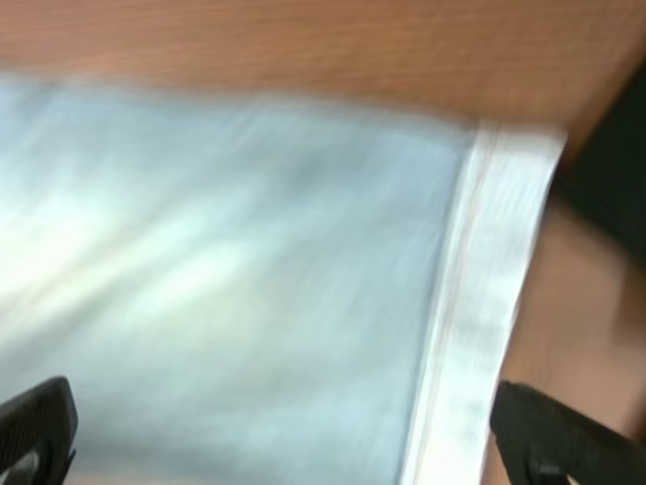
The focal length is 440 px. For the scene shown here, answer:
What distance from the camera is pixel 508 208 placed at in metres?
0.195

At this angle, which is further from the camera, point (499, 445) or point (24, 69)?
point (24, 69)

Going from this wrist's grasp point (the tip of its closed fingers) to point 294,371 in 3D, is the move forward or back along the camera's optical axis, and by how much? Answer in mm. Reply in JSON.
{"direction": "forward", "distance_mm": 121}

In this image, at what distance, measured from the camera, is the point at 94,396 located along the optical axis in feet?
0.777

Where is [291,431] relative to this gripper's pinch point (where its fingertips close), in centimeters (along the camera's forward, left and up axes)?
(12.2, 0.9, -6.0)

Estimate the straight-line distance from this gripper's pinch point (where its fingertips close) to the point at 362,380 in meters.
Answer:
0.122

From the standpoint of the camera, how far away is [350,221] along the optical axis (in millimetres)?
207

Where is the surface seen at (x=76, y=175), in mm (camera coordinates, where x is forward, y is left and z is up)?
(233, 138, 37)

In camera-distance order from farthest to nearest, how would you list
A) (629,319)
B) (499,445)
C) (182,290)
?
(182,290) > (629,319) > (499,445)

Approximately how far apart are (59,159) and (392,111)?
0.600 feet

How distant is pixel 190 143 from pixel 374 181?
0.314 ft

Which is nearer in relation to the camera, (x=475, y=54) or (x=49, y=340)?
(x=475, y=54)

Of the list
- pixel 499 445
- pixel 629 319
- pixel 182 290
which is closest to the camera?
pixel 499 445

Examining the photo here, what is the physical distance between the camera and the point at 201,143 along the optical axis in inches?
8.62

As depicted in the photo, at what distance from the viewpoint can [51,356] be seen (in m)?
0.241

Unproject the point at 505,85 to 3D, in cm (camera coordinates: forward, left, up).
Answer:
(19.3, -7.8, 6.8)

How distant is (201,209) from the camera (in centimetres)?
22.0

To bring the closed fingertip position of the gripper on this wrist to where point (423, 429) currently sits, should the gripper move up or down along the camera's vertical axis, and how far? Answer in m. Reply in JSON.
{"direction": "down", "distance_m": 0.052}

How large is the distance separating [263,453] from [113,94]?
8.03 inches

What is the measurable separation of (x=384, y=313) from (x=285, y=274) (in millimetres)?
50

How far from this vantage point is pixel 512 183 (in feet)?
0.637

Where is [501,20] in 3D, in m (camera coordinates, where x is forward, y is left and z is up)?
(0.192, -0.076, 0.095)

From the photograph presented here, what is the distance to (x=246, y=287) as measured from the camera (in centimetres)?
21.8

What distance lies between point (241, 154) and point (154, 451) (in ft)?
0.548

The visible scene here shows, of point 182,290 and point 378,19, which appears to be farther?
point 182,290

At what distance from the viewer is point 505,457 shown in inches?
3.71

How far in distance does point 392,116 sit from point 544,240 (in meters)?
0.085
